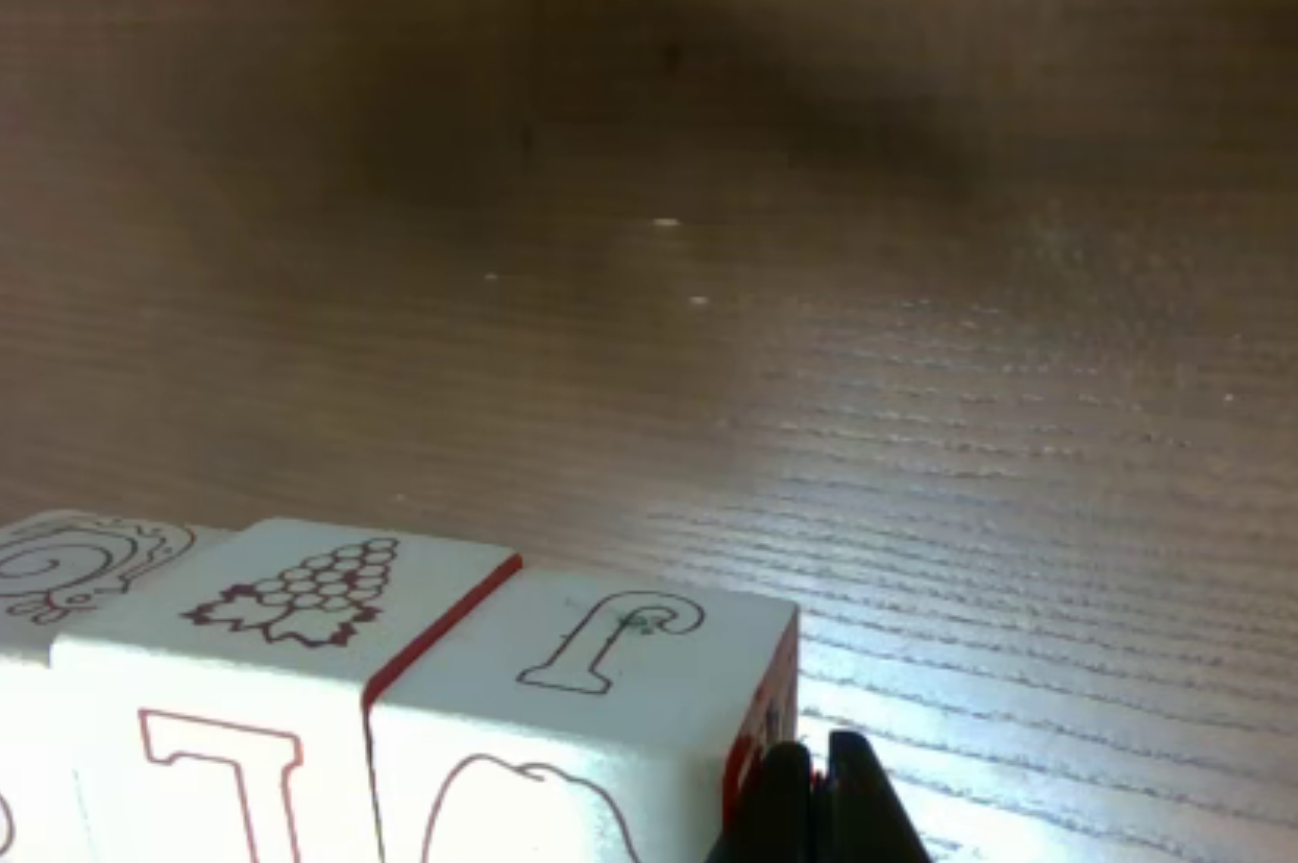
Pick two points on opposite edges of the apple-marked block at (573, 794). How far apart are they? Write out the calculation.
True size ≈ 2.9 cm
Edge pixels: (377, 772), (722, 812)
Size in the image = √((722 - 377)² + (812 - 772)²) = 347 px
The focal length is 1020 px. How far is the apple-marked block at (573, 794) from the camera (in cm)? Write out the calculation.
Distance from the camera = focal length × true size / size in the image = 1020 × 2.9 / 347 = 8.5 cm
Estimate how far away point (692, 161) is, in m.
0.214
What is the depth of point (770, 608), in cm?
10.1
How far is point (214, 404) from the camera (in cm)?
25.7
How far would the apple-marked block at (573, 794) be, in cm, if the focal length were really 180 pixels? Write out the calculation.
Distance from the camera = focal length × true size / size in the image = 180 × 2.9 / 347 = 1.5 cm
